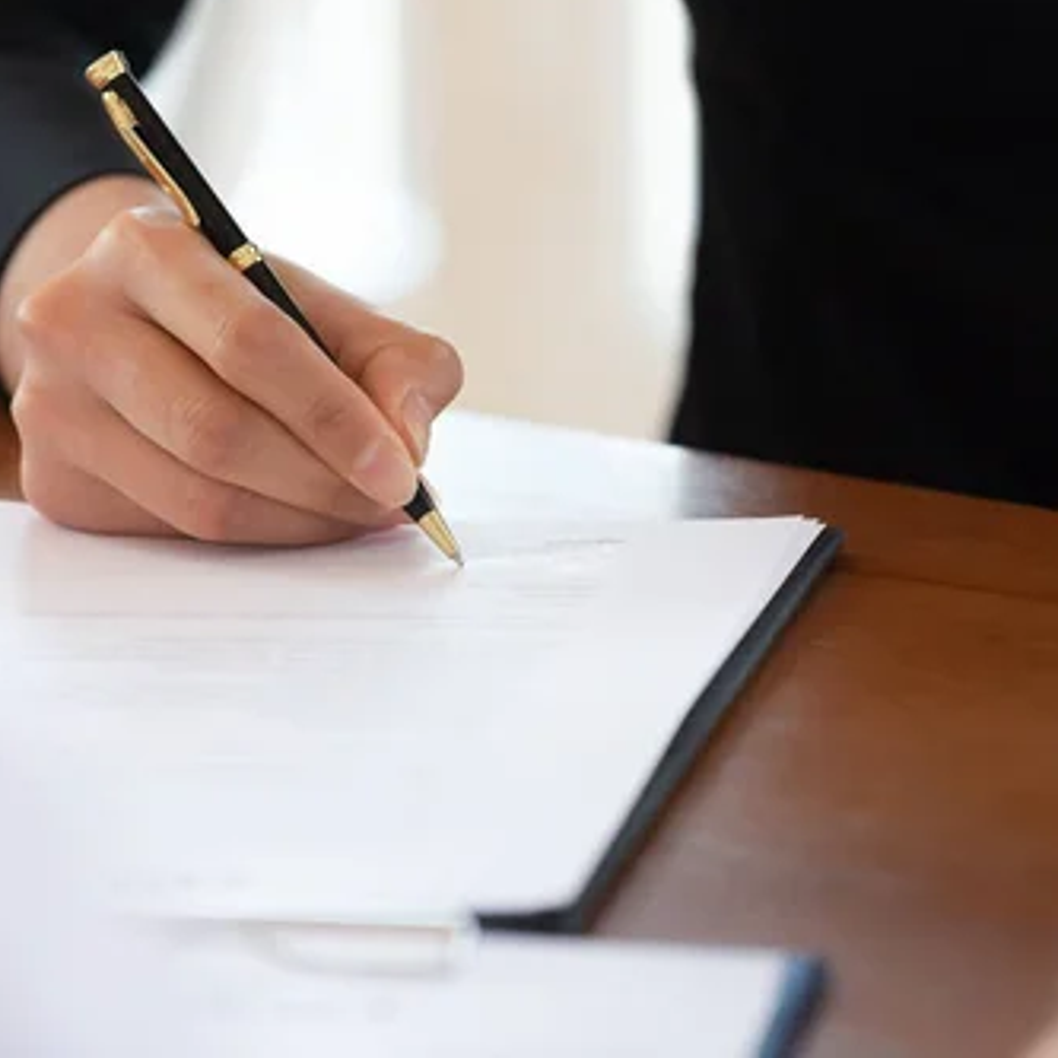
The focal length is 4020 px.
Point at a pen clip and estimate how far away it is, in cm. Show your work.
Position in the image: (147, 154)
Endpoints: (103, 93), (198, 227)
Span in the image = sqrt((198 - 103)^2 + (227 - 93)^2) = 164 px
Actual span: about 3.5 cm
Depth = focal length * actual span / span in the image = 4020 * 3.5 / 164 = 85.8 cm
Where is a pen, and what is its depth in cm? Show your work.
Position in the image: (220, 230)
Endpoints: (100, 58), (462, 560)
Span in the image = sqrt((462 - 100)^2 + (560 - 58)^2) = 619 px
Actual span: about 13.1 cm
Depth = focal length * actual span / span in the image = 4020 * 13.1 / 619 = 85.1 cm
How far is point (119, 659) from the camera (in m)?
0.767
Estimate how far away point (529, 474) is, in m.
0.882
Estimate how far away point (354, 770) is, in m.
0.718
